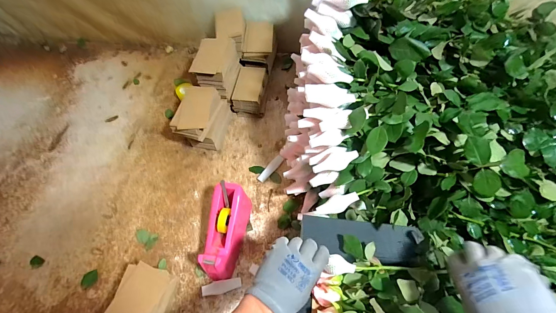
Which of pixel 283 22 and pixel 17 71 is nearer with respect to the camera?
pixel 283 22

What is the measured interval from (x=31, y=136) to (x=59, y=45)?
46.8cm

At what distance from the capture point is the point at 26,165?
31.28 inches

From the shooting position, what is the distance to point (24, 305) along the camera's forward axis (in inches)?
22.94

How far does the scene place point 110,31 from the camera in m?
1.06

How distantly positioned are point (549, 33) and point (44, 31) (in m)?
1.67

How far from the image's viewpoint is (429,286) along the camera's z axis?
448 millimetres

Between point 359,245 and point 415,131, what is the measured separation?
0.689ft

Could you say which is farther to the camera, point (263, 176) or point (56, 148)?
point (56, 148)

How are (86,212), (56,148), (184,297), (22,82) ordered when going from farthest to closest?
(22,82), (56,148), (86,212), (184,297)

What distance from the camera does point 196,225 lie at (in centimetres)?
68.2

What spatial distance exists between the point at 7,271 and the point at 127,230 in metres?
0.27

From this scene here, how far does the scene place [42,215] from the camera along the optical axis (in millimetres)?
707

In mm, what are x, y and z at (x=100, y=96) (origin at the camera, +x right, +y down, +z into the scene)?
(-616, -208, 934)

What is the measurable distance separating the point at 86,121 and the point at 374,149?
90.0 cm

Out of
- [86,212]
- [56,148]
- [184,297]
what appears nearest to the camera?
[184,297]

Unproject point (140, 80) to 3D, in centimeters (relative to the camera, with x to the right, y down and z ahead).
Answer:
(-49.0, -26.9, 95.5)

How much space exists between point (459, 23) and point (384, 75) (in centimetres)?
24.6

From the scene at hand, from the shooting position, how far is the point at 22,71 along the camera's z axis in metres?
1.01

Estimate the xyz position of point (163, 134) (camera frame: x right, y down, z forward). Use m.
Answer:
(-0.353, -0.067, 0.830)

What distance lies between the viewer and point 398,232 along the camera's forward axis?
0.49 meters

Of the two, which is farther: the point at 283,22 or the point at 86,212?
the point at 283,22

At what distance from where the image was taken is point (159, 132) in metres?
0.83
